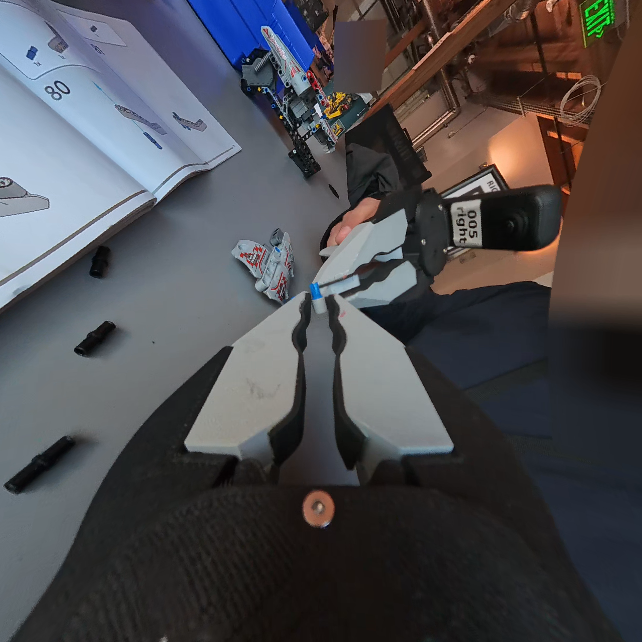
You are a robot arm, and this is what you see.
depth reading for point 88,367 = 104 millimetres
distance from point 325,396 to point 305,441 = 45 millimetres
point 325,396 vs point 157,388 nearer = point 157,388
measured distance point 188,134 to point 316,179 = 316 millimetres
